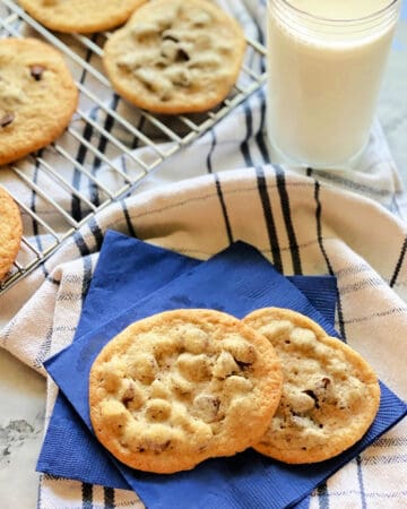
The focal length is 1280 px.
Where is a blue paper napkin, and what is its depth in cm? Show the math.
Pixel: (107, 301)
Edge pixels: (37, 468), (196, 260)
Span in the image = sqrt((196 - 37)**2 + (468 - 260)**2) = 262 px
True span ~ 12.5 cm
Depth = focal length * true span / span in the image = 1280 * 12.5 / 262 = 61.1 cm
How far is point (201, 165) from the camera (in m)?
0.670
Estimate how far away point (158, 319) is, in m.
0.586
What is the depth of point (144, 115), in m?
0.681
